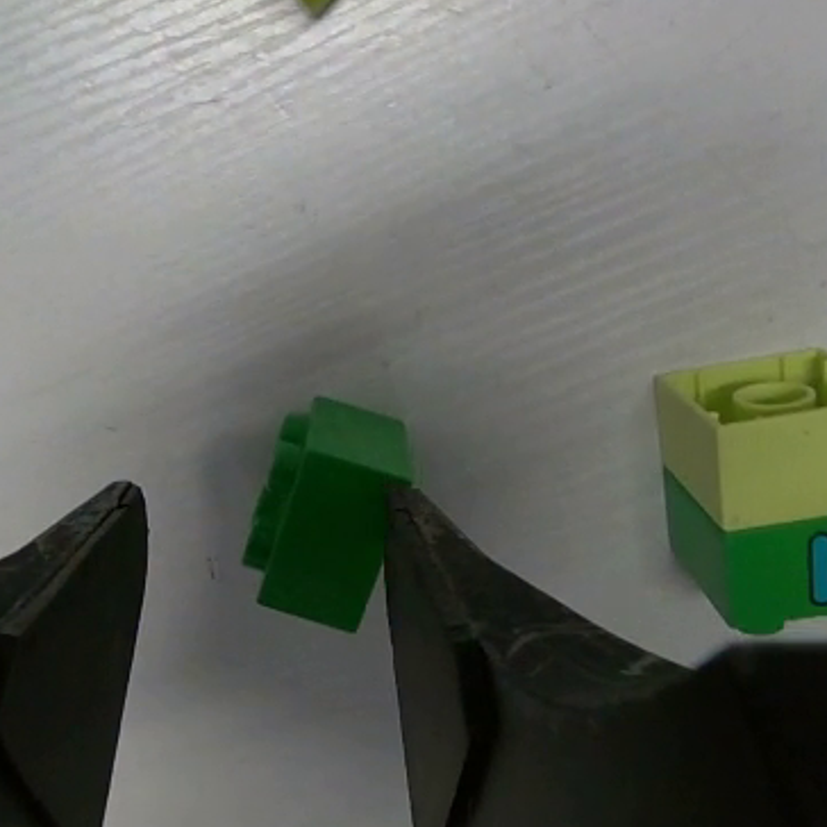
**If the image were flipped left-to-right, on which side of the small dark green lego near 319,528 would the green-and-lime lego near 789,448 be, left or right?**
left

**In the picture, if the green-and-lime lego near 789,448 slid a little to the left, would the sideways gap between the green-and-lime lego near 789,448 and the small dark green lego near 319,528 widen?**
no

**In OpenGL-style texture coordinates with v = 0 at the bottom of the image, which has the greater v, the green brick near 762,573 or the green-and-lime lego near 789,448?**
the green-and-lime lego

